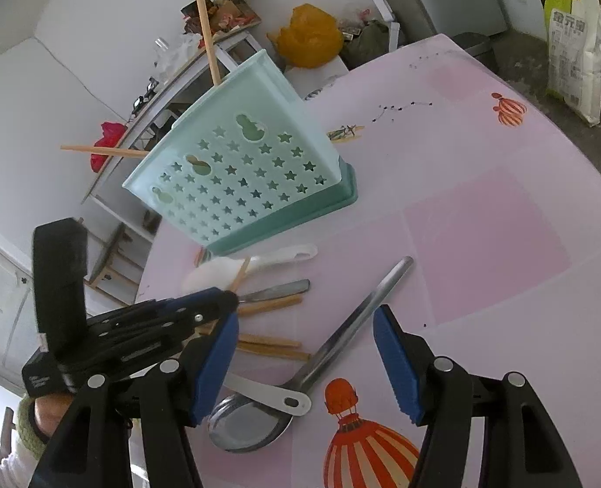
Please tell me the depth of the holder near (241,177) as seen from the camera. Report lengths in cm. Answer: about 22.0 cm
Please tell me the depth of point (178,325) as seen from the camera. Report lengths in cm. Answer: about 14.5 cm
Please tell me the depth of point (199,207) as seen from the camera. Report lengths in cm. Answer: about 25.1 cm
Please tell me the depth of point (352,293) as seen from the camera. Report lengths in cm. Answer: about 18.4 cm
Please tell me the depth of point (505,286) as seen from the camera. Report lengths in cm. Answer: about 12.0 cm
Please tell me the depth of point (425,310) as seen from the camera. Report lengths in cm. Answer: about 14.6 cm
